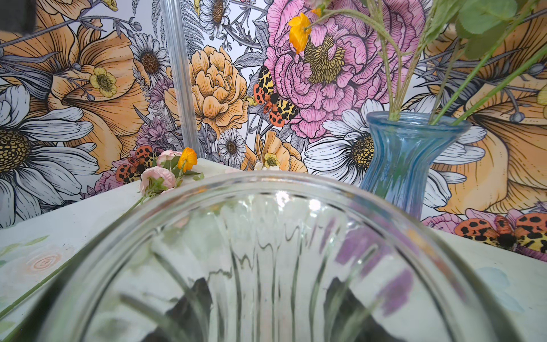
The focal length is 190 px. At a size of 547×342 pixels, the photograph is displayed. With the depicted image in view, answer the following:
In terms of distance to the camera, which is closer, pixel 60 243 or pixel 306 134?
pixel 60 243

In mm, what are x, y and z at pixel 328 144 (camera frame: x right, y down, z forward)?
(155, -88, 492)

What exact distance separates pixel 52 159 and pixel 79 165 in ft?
0.165

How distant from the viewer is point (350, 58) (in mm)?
407

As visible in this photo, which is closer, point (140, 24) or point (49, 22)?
point (49, 22)

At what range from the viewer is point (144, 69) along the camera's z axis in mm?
579

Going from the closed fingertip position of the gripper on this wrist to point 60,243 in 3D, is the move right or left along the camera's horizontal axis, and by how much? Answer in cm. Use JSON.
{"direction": "left", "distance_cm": 38.2}

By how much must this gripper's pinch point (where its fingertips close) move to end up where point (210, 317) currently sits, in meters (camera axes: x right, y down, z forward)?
(-0.028, 0.013, 0.002)

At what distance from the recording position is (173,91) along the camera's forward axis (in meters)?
0.668

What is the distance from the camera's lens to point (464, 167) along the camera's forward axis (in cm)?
36.4

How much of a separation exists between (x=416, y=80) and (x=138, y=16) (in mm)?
716

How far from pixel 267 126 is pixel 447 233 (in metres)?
0.482

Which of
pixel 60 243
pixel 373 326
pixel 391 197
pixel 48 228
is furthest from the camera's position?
pixel 48 228

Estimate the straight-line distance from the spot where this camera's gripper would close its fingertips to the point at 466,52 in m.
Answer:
0.365

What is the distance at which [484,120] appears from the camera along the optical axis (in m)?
0.331

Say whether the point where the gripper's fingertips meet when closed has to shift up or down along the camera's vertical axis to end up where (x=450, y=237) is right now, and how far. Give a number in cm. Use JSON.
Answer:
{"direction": "down", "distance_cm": 5.5}

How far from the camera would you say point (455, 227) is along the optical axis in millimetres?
403

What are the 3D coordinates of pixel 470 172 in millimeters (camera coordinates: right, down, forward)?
(384, -15, 362)

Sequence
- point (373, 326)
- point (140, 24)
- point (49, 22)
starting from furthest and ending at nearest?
point (140, 24)
point (49, 22)
point (373, 326)

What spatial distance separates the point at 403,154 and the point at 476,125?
25.8 centimetres

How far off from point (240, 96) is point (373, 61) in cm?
36.2

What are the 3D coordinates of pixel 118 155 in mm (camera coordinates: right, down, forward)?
(-449, -74, 574)

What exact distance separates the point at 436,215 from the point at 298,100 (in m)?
0.398

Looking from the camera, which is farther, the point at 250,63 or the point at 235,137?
the point at 235,137

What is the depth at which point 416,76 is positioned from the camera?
360mm

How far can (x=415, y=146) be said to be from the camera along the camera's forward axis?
7.95 inches

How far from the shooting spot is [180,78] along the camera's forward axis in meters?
0.662
